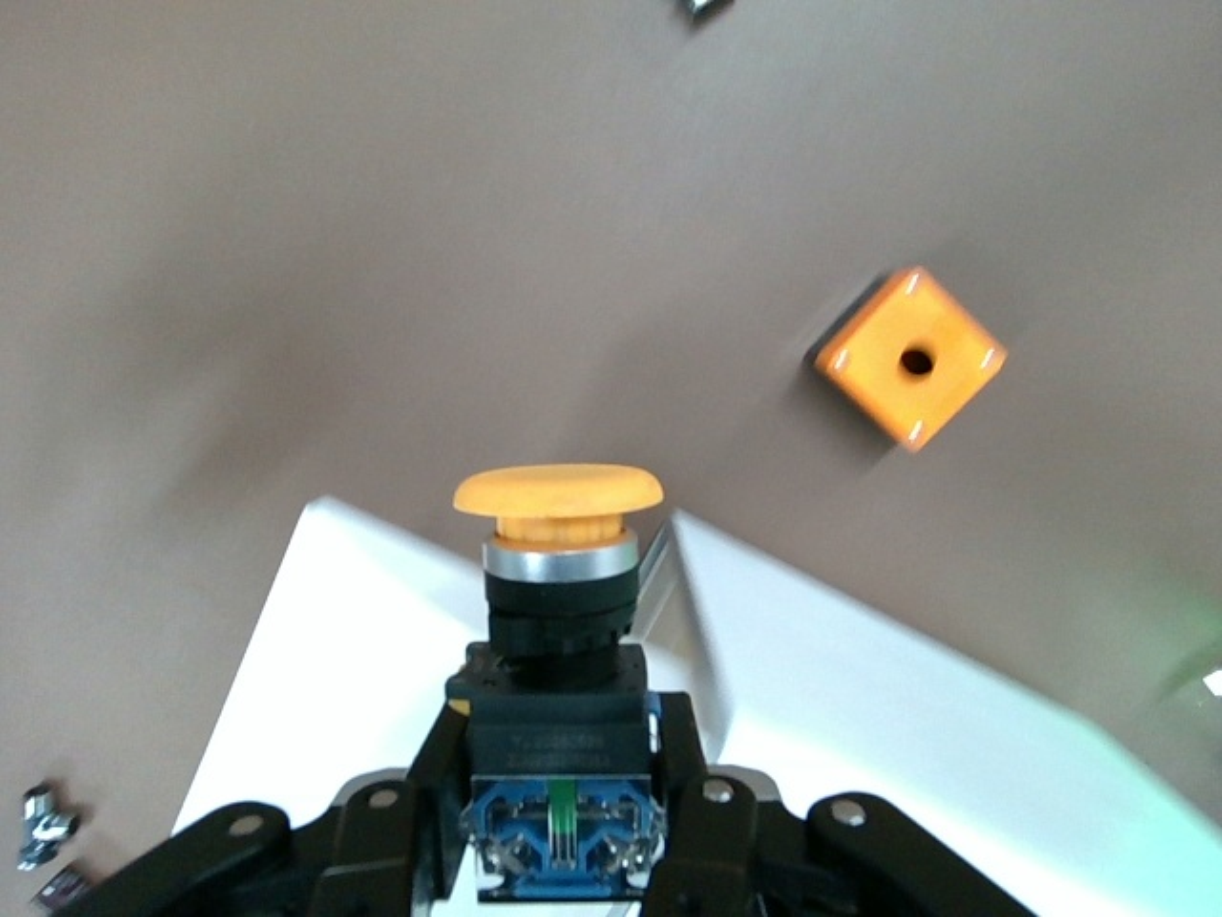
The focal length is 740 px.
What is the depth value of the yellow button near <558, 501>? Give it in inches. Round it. 5 inches
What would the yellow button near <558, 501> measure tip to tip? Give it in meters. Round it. 0.04 meters
